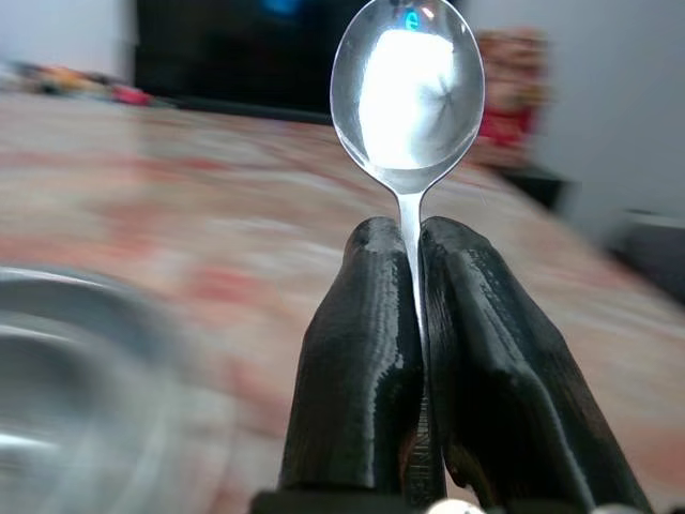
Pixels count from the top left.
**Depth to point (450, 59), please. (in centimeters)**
11.5 centimeters

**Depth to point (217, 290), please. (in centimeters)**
26.7 centimeters

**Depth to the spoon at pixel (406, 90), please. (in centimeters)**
11.7 centimeters

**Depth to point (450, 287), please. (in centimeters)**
6.9 centimeters

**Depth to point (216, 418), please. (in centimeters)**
16.9 centimeters

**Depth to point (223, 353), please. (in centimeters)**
20.8 centimeters

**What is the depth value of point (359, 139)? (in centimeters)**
11.8 centimeters

